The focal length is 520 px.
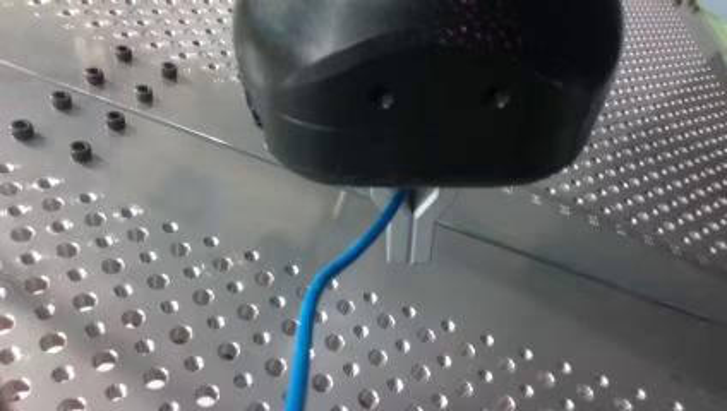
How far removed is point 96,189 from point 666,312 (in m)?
0.313

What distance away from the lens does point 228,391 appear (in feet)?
0.656

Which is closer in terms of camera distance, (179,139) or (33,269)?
(33,269)

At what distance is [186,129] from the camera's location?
29.6 centimetres

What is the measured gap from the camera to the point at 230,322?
22.0 centimetres

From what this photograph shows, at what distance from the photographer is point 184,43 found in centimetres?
35.5

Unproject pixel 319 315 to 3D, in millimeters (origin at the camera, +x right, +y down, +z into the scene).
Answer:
(-22, 45, 237)

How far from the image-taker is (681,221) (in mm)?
375

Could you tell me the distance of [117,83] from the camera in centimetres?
30.7

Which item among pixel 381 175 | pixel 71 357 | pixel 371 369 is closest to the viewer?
pixel 381 175

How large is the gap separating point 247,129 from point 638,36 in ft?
1.805

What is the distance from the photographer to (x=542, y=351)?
0.256 m

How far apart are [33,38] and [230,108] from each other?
124mm

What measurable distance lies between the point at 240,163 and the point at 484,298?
150mm

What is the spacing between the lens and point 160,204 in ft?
0.831

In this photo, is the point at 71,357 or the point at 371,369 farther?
the point at 371,369

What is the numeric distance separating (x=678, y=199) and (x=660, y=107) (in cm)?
15.5

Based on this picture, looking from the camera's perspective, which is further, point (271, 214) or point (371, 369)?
point (271, 214)

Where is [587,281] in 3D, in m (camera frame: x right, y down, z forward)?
(0.126, 0.038, 0.302)

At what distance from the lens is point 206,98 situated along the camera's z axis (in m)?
0.321

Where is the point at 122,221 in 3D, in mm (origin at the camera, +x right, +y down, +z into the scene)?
(-113, 2, 240)

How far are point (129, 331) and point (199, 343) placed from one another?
1.06 inches

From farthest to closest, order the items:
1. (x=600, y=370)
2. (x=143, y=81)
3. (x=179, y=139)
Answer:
(x=143, y=81)
(x=179, y=139)
(x=600, y=370)
